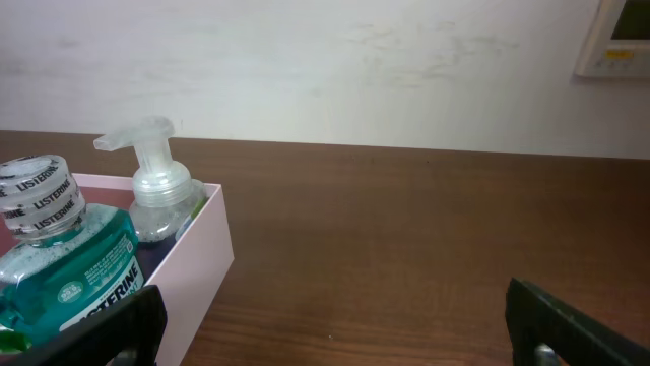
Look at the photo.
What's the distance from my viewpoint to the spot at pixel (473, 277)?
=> 33.4 centimetres
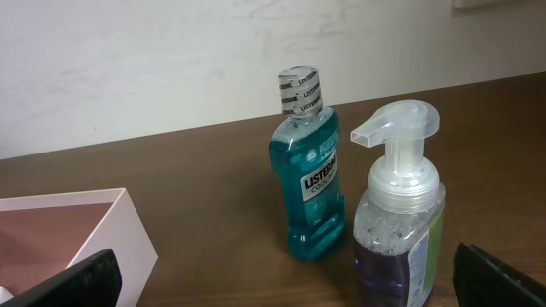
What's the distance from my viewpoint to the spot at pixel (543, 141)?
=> 41.8 centimetres
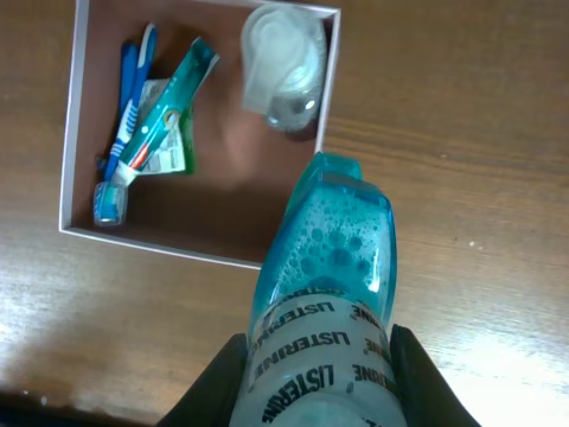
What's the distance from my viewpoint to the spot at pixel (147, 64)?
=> 34.9 centimetres
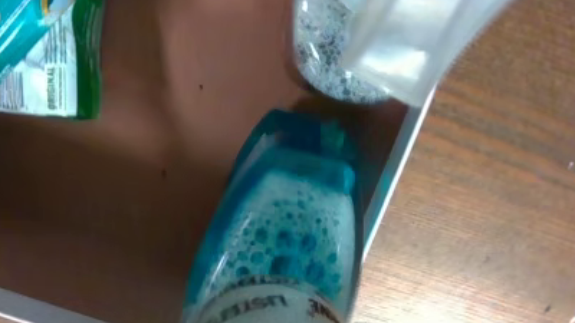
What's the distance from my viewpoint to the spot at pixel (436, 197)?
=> 24.4 centimetres
